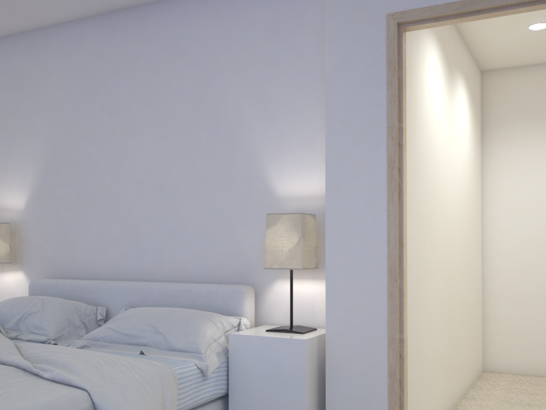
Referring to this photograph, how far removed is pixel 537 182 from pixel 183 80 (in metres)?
3.06

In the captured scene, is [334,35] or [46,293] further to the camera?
[46,293]

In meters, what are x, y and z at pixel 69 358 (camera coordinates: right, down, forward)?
(-0.82, 0.62, 2.47)

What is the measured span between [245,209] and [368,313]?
988 millimetres

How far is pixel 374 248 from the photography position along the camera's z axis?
281cm

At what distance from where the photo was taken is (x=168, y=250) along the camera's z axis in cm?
366

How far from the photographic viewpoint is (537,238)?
5.10m

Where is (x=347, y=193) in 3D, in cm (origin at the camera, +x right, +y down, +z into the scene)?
(34, -5, 288)

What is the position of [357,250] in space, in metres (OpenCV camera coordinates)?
(0.38, 0.21, 2.84)

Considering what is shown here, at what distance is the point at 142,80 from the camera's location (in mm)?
3815

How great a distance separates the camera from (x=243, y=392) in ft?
9.57

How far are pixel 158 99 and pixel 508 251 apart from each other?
10.3 feet

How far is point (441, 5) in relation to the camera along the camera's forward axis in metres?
2.75

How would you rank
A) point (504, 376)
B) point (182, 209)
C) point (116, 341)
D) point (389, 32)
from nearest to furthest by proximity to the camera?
point (389, 32) < point (116, 341) < point (182, 209) < point (504, 376)

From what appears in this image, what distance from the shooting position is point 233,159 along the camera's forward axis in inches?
138

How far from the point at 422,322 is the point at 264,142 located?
127 cm

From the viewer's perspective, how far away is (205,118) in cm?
360

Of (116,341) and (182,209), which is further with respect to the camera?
(182,209)

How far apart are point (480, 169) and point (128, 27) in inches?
119

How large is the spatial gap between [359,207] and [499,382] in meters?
2.69

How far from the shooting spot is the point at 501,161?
17.2ft

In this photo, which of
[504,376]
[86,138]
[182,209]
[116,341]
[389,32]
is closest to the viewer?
[389,32]

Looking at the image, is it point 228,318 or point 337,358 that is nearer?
point 337,358
